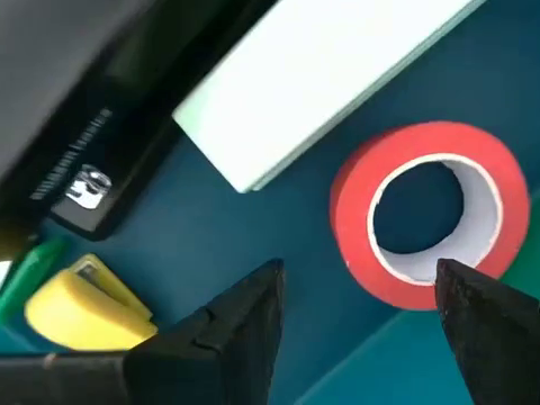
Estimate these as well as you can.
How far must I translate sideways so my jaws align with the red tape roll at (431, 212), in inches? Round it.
Right 1 inch

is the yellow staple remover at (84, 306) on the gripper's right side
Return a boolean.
False

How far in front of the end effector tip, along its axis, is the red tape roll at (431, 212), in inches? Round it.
1 inch

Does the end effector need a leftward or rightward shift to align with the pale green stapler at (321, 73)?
Left

